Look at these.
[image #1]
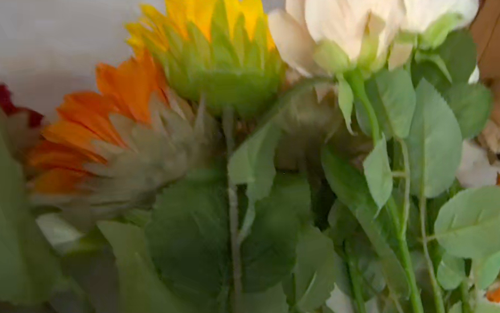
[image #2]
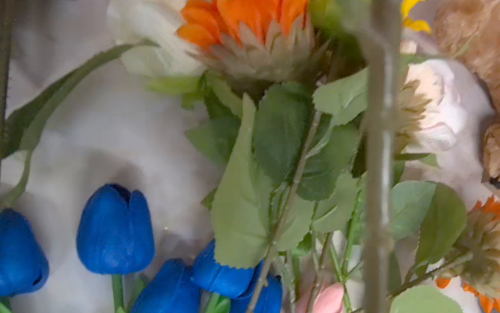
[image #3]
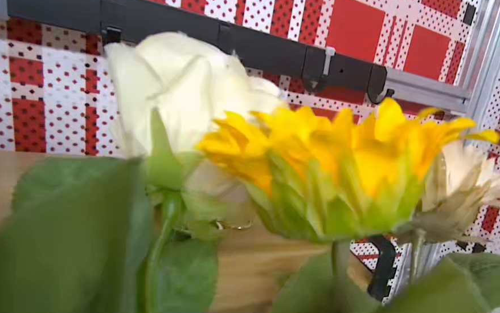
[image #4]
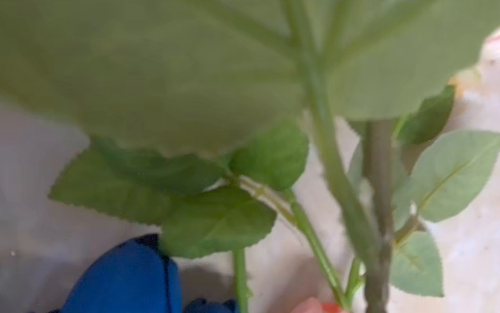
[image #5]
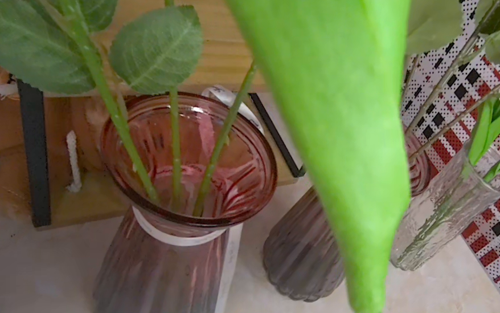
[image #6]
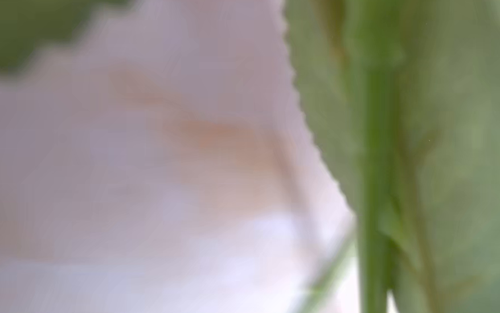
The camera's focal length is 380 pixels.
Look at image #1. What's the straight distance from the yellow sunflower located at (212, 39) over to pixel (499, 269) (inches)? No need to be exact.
8
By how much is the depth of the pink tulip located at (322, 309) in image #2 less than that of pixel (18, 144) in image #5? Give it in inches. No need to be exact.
6
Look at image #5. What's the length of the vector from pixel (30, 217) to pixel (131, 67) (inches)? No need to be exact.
10
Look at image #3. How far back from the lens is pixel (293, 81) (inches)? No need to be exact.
17
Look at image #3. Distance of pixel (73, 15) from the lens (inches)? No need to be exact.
13
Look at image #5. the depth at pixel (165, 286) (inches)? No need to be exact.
12
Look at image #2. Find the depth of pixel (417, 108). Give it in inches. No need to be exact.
11
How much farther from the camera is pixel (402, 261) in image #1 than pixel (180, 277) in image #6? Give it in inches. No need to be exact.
2
